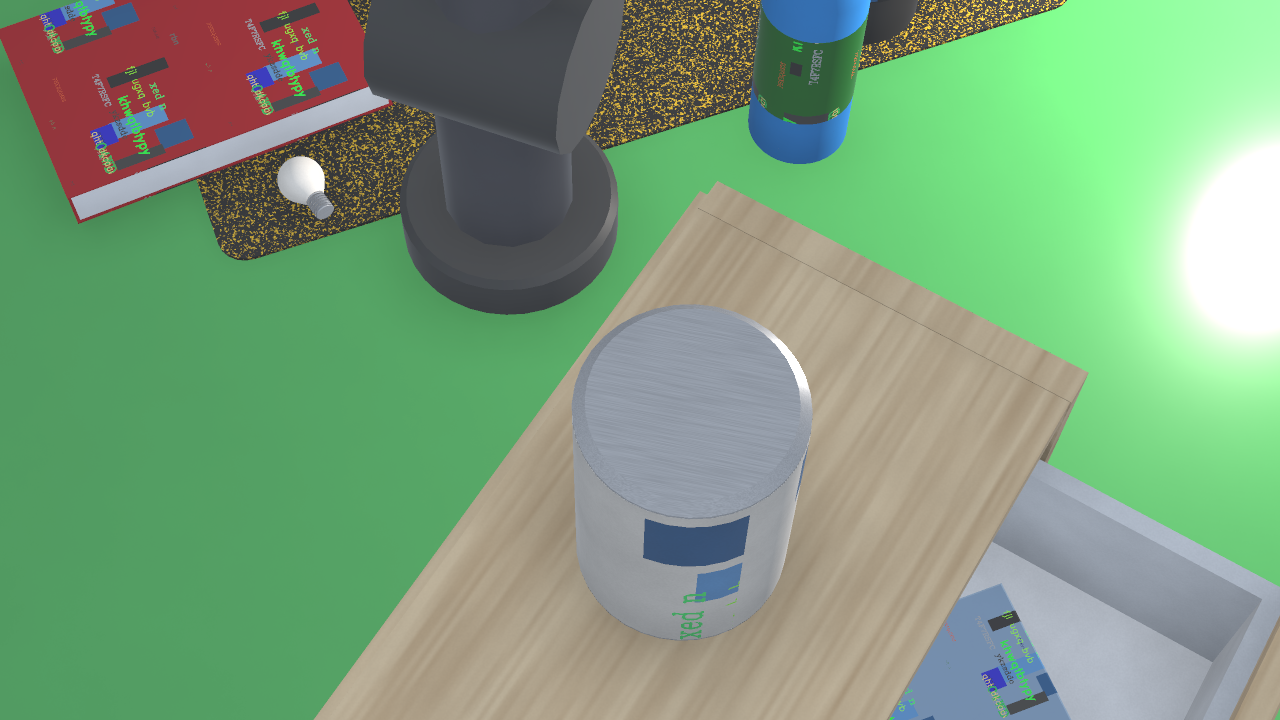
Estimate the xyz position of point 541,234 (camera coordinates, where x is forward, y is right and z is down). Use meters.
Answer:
(1.078, -0.055, -0.070)

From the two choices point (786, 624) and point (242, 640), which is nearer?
point (786, 624)

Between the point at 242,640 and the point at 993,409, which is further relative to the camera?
the point at 242,640

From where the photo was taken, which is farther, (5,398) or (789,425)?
(5,398)

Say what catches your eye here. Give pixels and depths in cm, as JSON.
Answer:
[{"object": "can", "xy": [687, 468], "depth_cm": 57.6}]

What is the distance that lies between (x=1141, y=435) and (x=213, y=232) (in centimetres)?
54.3

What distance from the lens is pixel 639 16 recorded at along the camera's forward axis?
1.205 metres

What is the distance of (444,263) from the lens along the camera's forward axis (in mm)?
1074

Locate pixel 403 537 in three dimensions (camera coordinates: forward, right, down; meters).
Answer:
(1.033, -0.127, 0.095)

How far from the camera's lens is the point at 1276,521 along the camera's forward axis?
104.6 cm

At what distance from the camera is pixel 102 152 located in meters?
1.117

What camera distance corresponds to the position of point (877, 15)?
1173 mm

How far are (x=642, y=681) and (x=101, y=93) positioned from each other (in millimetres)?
634

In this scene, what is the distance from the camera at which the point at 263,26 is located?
45.80 inches

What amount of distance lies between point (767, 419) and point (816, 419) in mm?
127

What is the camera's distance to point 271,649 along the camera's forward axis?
100.1cm

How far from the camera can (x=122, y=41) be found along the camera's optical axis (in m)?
1.156

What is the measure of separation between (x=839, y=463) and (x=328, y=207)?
0.499m
